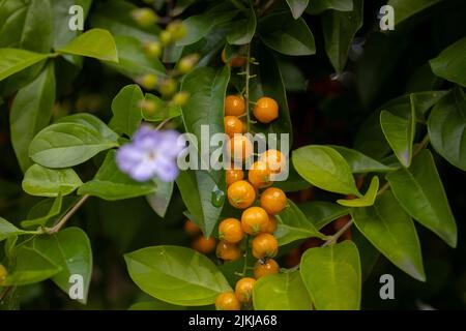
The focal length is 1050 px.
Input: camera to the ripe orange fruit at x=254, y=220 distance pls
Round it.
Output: 31 cm.
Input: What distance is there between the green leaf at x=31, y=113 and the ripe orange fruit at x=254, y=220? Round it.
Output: 10 cm.
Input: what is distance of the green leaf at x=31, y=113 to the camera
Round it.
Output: 37 cm.
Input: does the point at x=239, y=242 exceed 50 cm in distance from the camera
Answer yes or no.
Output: No.
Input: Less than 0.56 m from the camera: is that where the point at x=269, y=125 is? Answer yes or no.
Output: Yes.
